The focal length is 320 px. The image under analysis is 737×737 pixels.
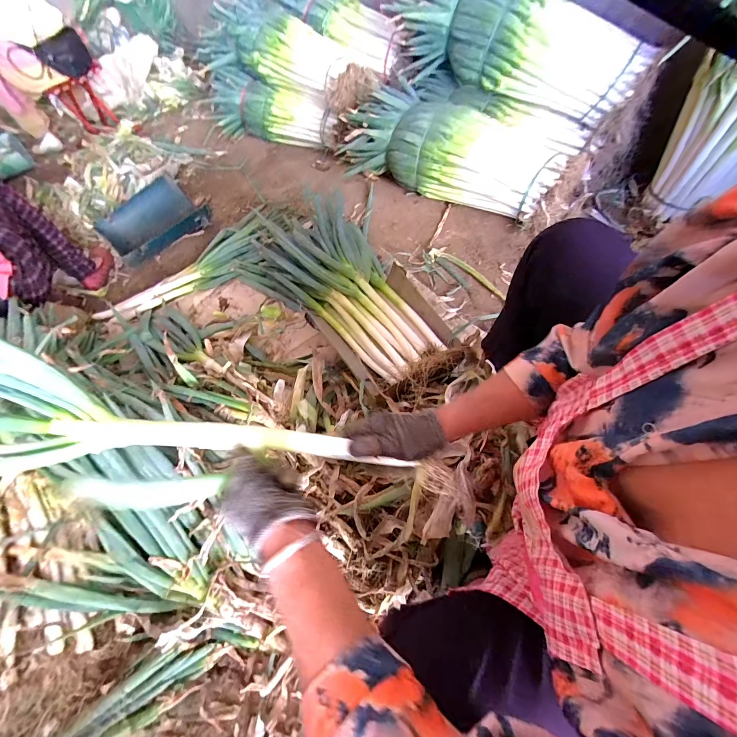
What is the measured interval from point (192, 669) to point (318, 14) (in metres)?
2.216

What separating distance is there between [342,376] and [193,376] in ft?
1.234

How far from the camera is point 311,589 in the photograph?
26.2cm

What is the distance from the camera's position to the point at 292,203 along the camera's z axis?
1.385 metres

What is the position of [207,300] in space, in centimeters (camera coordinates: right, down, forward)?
(-56.7, -24.1, 114.0)

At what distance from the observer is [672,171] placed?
89.7 cm

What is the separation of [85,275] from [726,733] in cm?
164.6

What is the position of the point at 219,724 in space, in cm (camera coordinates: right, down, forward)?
(-26.7, 63.6, 57.6)

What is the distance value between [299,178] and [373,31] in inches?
25.80

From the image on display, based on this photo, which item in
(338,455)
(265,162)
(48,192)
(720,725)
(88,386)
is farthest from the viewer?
(265,162)

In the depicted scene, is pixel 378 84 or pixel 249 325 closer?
pixel 249 325

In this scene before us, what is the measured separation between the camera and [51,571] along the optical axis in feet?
1.849

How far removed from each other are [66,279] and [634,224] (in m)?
1.986

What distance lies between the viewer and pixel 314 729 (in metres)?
0.220

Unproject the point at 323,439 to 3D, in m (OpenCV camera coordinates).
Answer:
(-0.053, 0.083, 0.377)

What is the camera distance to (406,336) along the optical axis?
2.725ft

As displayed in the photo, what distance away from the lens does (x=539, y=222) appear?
1.027 m

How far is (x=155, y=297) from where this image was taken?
43.76 inches

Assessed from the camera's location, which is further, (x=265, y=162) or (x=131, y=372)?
(x=265, y=162)

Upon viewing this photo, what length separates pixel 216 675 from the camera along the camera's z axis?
602 mm

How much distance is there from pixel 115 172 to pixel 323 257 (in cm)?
121.2

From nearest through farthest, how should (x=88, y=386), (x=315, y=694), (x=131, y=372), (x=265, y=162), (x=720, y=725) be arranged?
(x=720, y=725) < (x=315, y=694) < (x=88, y=386) < (x=131, y=372) < (x=265, y=162)

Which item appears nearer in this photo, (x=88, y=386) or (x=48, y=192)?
(x=88, y=386)
